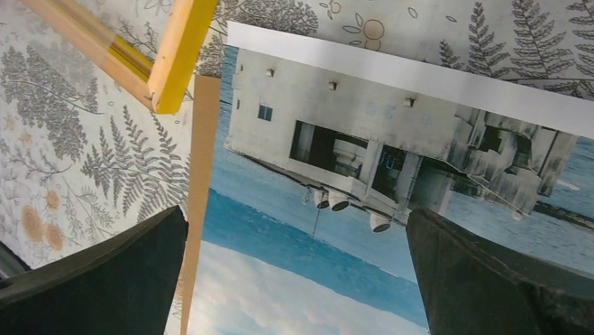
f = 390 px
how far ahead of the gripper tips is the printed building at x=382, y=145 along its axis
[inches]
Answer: 2.1 inches.
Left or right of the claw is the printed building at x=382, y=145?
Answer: Right.
